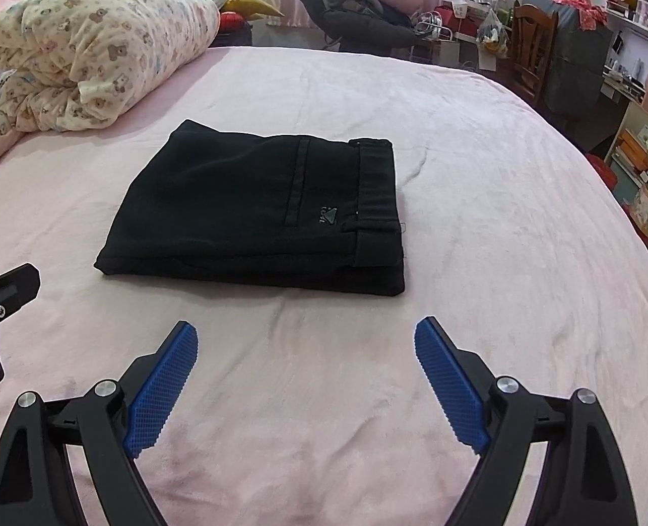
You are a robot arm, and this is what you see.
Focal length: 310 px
camera to the pants @ <257, 214> distance pls
(in centimetres) Just the number.
Answer:
29.9
What's the range from the camera to the spot at pixel <182, 259>, in centimetres? Just the number.
Answer:
25.8
please estimate depth for the spot at pixel <333, 465>
(in centimetres) Just the number.
Answer:
19.1
Work out whether the spot at pixel <465, 302> or the spot at pixel <538, 401> is the more distant one.
Answer:
spot at pixel <465, 302>
Is the spot at pixel <243, 256> farther from the camera than the spot at pixel <478, 219>, or is it the other way around?
Answer:
spot at pixel <478, 219>
How far away does the spot at pixel <383, 4> sit from the point where this was shot, in centimetres? Just the number.
Answer:
109.7
